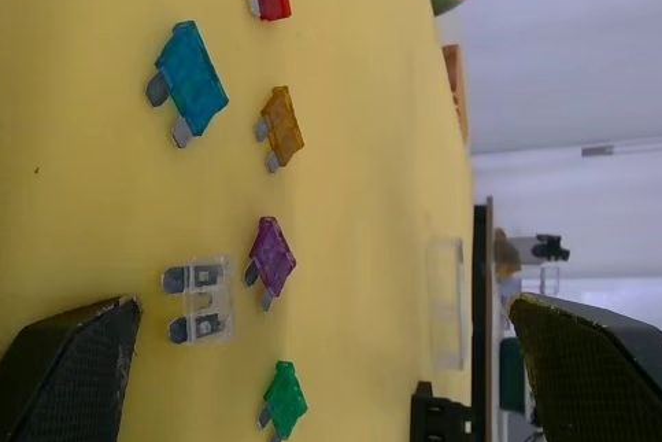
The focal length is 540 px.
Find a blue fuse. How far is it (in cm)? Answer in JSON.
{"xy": [187, 78], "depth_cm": 11.0}
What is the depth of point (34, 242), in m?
0.079
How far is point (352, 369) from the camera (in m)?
0.219
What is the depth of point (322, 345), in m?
0.188
